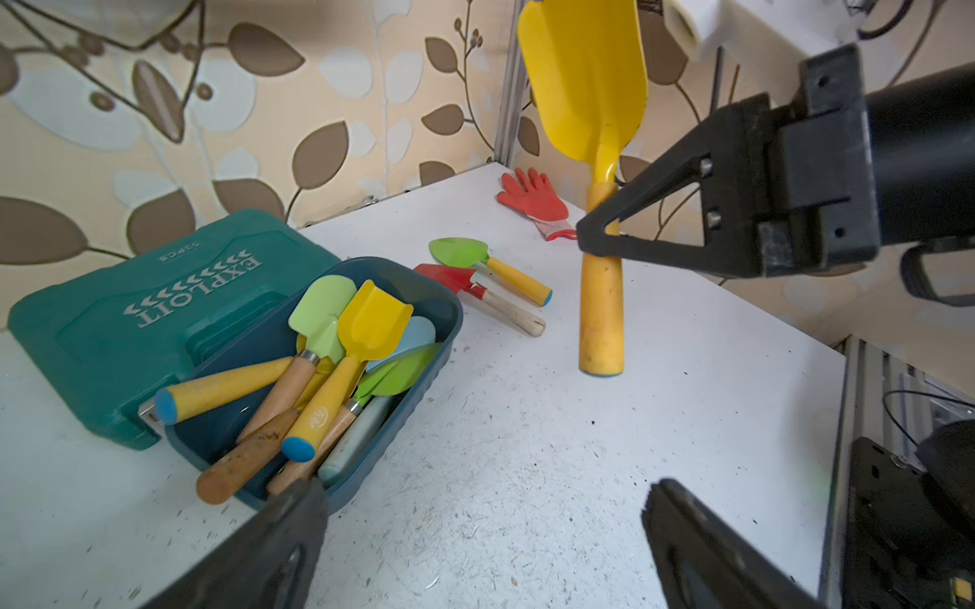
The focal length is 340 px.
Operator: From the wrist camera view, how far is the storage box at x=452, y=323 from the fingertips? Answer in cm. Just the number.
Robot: 29.1
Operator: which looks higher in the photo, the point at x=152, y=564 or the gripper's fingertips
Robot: the gripper's fingertips
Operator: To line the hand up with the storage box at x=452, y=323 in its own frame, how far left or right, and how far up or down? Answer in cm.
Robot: 3.8 to the left, 10.3 down
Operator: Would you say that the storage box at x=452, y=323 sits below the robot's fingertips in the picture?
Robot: no
